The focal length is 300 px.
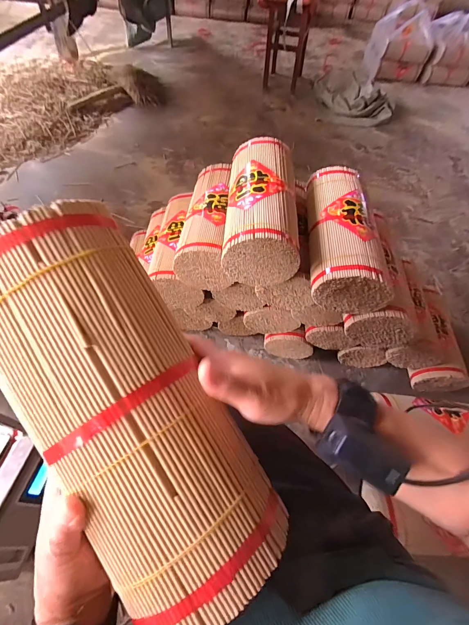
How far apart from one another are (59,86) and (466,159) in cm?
250.1

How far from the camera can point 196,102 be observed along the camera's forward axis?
6.400 feet

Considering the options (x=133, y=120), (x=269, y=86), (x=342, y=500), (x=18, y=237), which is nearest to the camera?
(x=18, y=237)

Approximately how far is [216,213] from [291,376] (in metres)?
0.49

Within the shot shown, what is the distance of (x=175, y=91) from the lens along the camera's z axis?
192.4 centimetres

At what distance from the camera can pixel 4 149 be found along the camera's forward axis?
147.4 centimetres

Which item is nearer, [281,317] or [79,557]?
[79,557]

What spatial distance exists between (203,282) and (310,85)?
2.19 m

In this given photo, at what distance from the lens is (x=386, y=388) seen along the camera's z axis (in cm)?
94.6

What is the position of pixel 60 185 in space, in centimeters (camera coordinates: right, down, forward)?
(-81.6, -59.5, 140.9)

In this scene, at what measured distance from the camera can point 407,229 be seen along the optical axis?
1331 millimetres

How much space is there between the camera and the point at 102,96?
1868mm

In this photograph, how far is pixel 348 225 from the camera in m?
0.57

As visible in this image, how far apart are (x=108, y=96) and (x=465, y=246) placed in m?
2.19

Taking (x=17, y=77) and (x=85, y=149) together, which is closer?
(x=85, y=149)

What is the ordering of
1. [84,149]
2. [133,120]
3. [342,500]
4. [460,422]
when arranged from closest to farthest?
[342,500] < [460,422] < [84,149] < [133,120]

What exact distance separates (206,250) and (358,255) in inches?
11.06

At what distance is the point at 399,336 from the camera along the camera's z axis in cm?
64.3

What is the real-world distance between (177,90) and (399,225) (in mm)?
1623

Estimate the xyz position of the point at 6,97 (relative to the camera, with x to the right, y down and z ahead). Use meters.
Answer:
(-1.286, -1.210, 1.691)

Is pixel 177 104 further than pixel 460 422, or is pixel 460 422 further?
pixel 177 104

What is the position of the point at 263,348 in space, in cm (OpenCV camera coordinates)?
(9.1, 11.3, 95.0)

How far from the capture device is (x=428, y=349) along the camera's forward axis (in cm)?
81.9
